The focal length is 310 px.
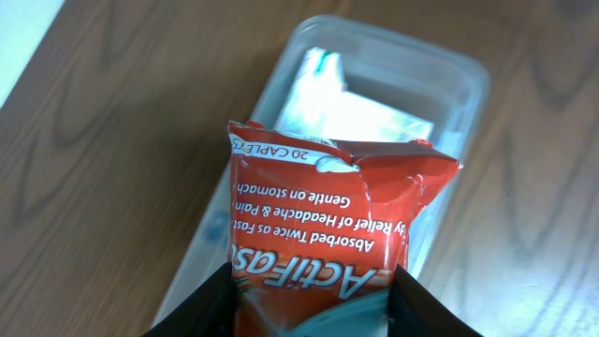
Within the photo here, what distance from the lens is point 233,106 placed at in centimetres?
32.3

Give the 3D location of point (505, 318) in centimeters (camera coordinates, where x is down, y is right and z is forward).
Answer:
(12.3, 16.7, 24.7)

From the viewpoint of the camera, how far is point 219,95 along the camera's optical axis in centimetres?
32.7

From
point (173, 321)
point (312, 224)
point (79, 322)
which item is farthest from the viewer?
point (79, 322)

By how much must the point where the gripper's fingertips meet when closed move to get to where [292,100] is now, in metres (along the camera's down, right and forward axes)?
(-0.083, -0.006, 0.126)

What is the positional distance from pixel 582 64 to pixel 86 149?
0.509m

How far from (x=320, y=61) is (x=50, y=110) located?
338 mm

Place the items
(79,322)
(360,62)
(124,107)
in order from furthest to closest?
(124,107) > (79,322) > (360,62)

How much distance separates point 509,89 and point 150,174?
14.42 inches

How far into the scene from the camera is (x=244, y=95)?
1.061 feet

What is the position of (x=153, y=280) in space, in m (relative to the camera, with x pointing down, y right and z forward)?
(0.109, -0.145, 0.296)

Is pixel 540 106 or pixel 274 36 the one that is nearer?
pixel 540 106

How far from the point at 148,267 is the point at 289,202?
28.0cm

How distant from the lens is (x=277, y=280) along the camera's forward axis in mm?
80

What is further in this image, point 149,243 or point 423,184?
point 149,243

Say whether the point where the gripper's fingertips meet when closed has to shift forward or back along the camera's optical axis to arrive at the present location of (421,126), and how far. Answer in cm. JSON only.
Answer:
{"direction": "forward", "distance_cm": 11.5}

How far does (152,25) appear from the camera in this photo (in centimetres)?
35.9

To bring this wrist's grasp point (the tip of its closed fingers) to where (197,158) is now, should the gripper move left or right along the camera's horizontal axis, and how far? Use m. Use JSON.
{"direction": "left", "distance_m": 0.107}

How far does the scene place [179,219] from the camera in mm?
305

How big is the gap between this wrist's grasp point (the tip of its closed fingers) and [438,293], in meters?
0.213

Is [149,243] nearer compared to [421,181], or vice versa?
[421,181]

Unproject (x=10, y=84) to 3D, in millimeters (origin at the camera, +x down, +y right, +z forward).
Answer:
(-98, -339, 351)

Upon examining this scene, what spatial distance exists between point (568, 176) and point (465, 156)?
3.35 inches

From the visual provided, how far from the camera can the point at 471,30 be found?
0.300 metres

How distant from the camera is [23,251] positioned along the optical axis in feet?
1.056

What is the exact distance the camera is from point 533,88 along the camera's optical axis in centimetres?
28.0
